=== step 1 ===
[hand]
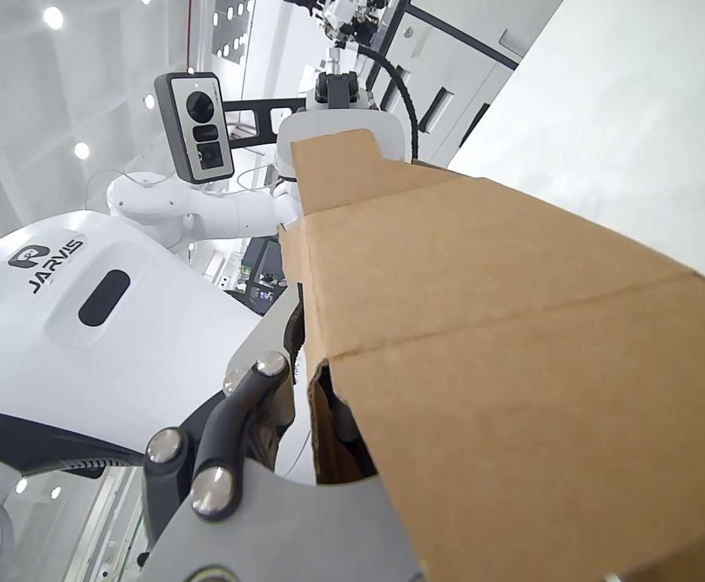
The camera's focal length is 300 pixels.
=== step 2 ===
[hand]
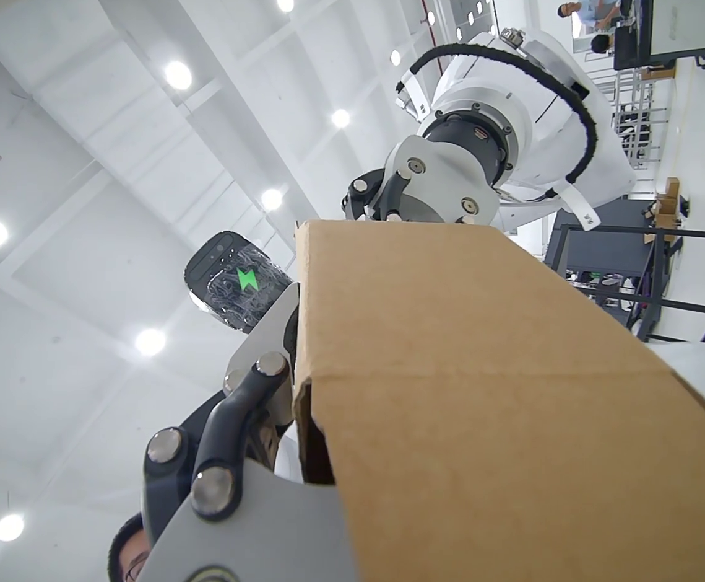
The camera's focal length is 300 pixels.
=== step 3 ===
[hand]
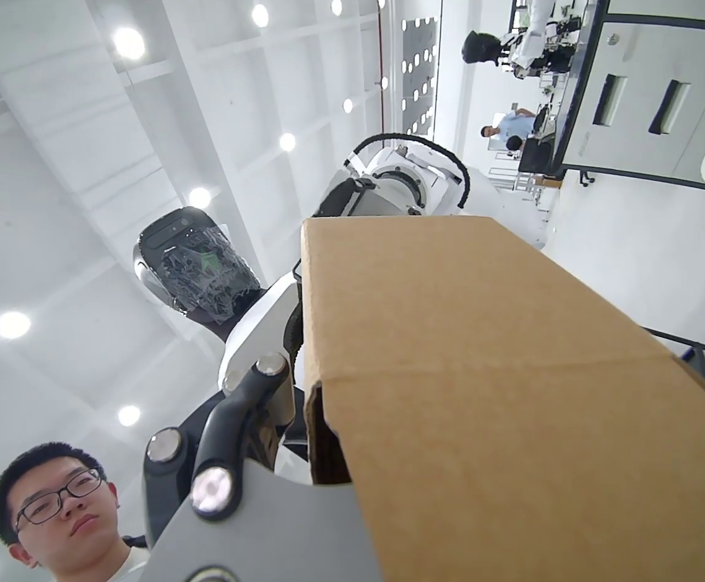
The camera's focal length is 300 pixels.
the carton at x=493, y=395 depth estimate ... 0.06 m
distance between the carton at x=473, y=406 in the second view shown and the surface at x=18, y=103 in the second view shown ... 3.91 m
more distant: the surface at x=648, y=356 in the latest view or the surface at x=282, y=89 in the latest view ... the surface at x=282, y=89 in the latest view
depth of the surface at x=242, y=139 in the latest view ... 3.64 m
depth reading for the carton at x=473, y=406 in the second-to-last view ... 0.06 m
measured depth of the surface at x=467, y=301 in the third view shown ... 0.09 m
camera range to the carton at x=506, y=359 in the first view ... 0.07 m
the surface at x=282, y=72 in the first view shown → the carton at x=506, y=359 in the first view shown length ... 6.20 m
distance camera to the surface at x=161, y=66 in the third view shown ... 2.81 m
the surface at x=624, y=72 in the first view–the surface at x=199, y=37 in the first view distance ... 6.58 m
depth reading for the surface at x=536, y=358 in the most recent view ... 0.07 m
